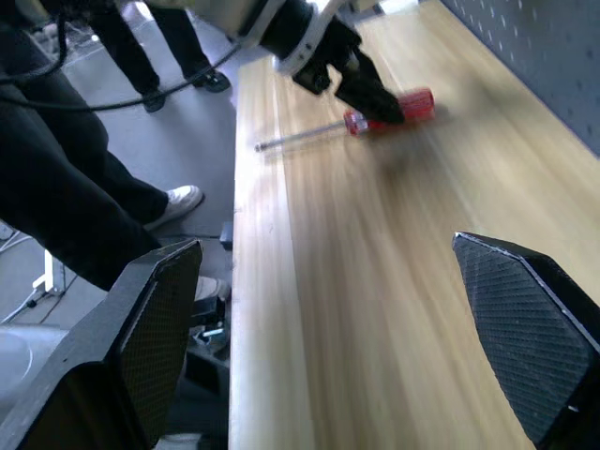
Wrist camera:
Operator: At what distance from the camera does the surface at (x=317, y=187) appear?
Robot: 328mm
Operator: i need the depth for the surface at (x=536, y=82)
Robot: 320mm
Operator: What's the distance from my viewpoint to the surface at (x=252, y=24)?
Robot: 272mm
